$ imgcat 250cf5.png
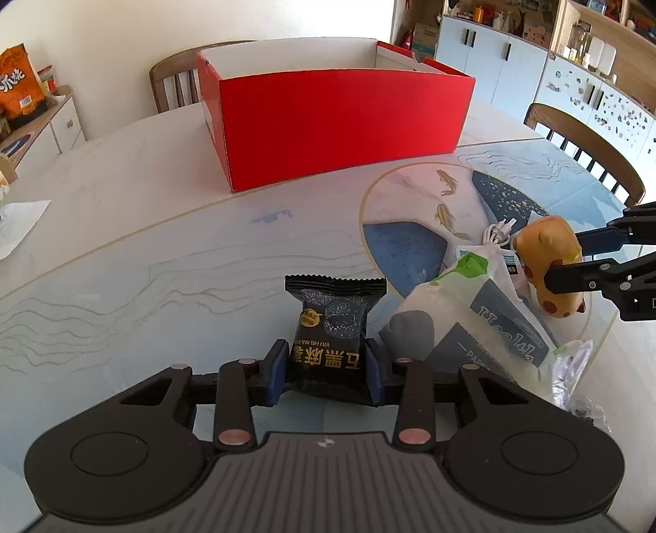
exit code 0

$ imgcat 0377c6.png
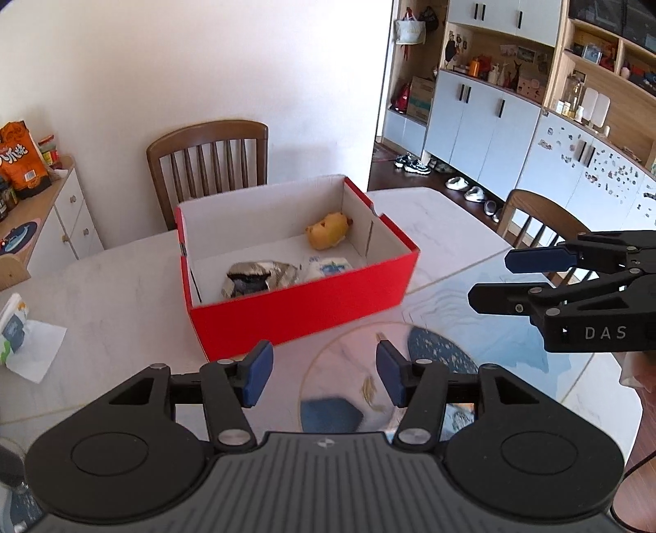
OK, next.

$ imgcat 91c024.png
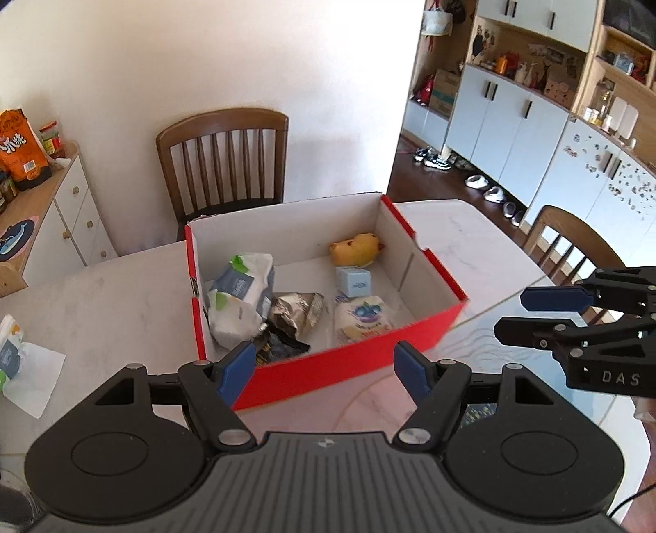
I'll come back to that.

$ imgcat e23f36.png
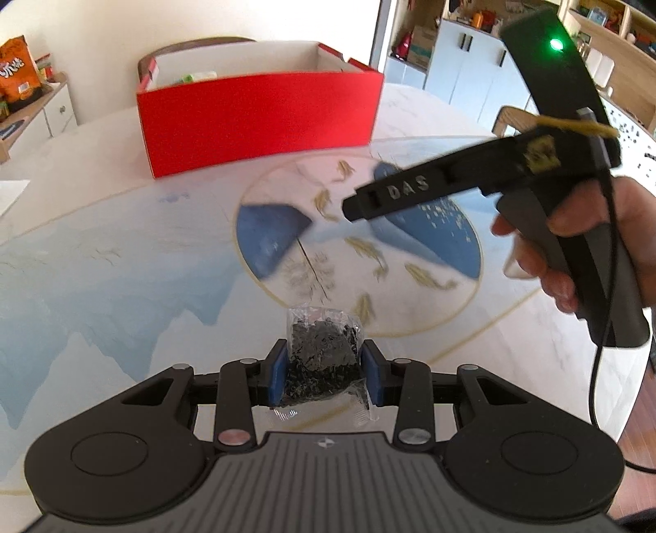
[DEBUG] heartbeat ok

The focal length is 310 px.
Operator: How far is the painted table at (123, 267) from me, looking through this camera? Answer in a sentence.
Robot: It's about 222 mm away.
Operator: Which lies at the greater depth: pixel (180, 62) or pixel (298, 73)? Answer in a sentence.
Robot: It's pixel (180, 62).
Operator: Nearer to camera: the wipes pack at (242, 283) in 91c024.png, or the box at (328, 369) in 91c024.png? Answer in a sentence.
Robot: The box is nearer the lens.
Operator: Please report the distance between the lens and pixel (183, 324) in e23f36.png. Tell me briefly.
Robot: Roughly 199 mm.
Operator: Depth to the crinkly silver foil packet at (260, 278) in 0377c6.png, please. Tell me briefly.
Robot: 377 mm or so.
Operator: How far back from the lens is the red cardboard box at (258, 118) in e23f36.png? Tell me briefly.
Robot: Roughly 292 mm.
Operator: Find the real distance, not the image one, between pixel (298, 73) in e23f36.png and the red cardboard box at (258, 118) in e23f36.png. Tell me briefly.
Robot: Roughly 64 mm in a straight line.
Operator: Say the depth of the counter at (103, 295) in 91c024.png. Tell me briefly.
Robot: Close to 383 mm.
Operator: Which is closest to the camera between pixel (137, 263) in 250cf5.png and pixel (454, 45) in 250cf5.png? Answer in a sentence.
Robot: That's pixel (137, 263) in 250cf5.png.
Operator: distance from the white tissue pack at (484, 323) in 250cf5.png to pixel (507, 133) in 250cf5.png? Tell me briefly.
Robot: Around 493 mm.
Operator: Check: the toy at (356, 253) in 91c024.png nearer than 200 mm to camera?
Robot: No
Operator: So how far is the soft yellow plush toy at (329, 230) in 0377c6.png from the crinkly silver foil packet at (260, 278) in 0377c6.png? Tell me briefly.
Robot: Best guess: 157 mm.
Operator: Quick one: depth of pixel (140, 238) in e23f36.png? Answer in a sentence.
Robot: The camera is 243 mm from pixel (140, 238) in e23f36.png.
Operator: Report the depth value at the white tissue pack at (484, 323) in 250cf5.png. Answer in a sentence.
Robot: The depth is 121 mm.
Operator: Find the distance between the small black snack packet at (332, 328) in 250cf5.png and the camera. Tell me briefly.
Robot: Maybe 138 mm.
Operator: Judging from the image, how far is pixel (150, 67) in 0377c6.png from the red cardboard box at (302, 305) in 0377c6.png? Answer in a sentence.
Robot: I'd say 970 mm.
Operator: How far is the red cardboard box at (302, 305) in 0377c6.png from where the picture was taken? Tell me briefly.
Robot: Around 332 mm.
